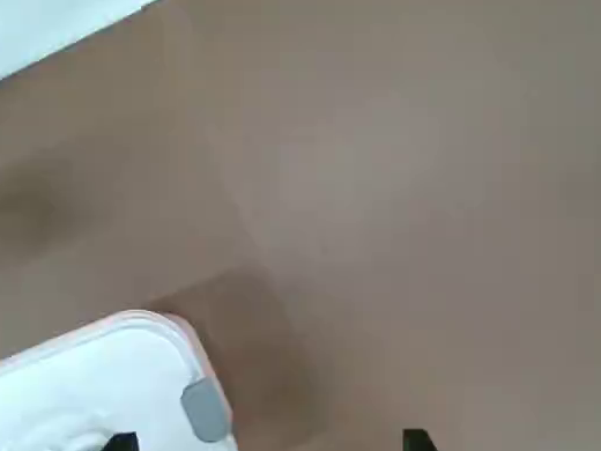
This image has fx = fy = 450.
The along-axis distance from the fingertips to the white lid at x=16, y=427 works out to 0.288 m.
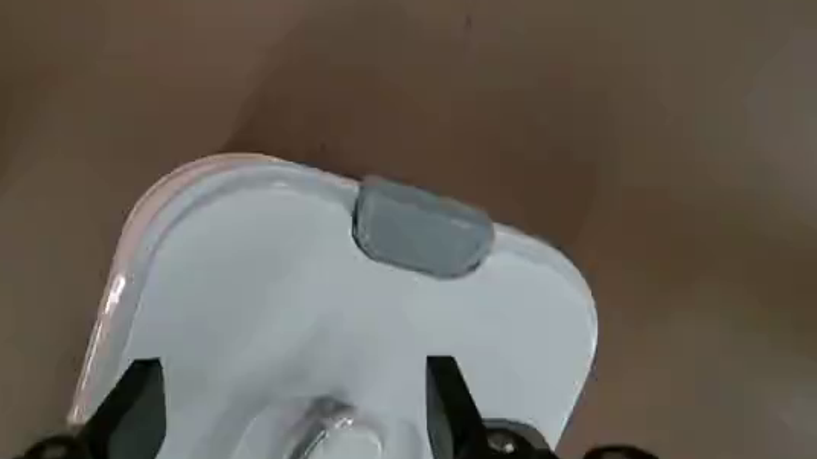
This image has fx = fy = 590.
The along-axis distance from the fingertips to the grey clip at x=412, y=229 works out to 0.115 m.
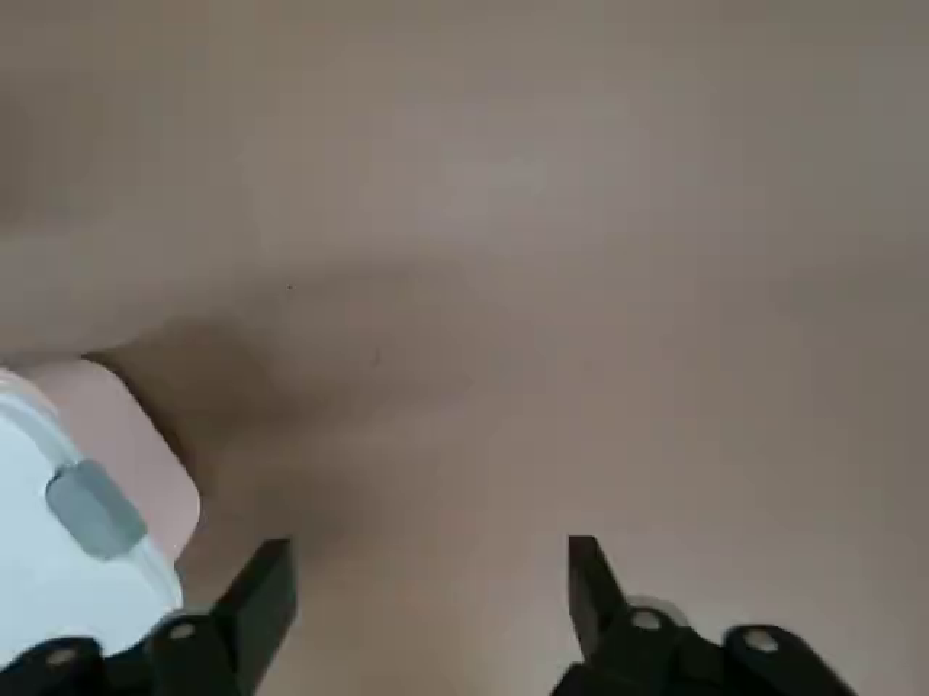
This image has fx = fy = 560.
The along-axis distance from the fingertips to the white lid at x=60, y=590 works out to 0.203 m.
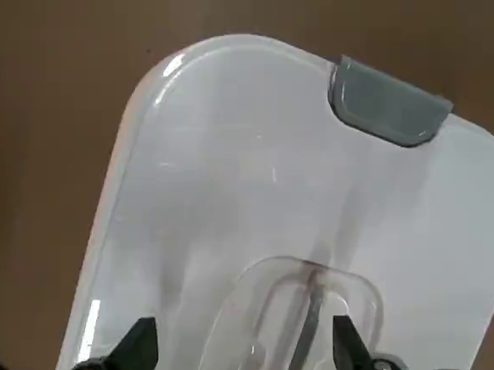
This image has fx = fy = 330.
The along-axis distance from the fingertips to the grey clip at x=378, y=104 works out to 0.023 m.
